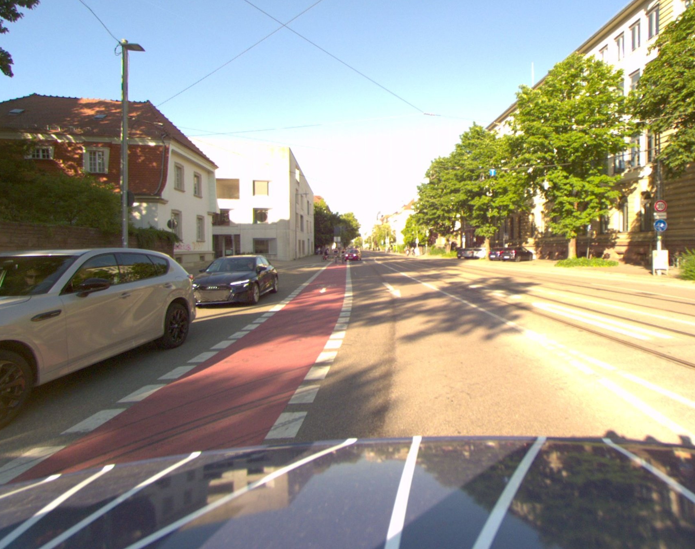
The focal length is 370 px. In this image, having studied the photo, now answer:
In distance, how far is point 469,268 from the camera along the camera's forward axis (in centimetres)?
2577

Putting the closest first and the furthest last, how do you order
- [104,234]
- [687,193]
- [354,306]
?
[354,306] < [104,234] < [687,193]

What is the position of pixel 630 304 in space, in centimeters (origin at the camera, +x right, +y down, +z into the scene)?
(781, 86, 894)

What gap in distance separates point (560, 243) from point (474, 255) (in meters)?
11.3

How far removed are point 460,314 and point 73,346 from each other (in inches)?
275

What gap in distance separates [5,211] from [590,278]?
23.1m

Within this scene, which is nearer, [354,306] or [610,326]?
[610,326]

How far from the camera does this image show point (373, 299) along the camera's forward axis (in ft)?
39.5

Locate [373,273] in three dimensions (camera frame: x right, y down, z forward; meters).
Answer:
(1.78, -0.06, 22.77)

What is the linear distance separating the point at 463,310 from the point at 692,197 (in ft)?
68.9

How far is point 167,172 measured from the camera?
23.5 metres

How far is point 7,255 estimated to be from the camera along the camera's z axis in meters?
13.0

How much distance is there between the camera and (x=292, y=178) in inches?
1870

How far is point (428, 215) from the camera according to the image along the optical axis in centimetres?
5243

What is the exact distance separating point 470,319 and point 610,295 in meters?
6.29

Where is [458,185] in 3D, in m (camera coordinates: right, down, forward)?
(12.46, -9.85, 38.88)

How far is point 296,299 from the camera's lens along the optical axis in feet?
42.7

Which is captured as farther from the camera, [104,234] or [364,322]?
[104,234]

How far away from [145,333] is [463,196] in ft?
119

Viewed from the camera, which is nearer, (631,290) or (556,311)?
(556,311)

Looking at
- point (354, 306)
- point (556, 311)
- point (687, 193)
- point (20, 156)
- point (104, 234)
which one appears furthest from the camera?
point (687, 193)

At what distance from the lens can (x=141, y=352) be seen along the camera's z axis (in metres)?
5.97

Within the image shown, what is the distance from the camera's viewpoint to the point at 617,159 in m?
25.5
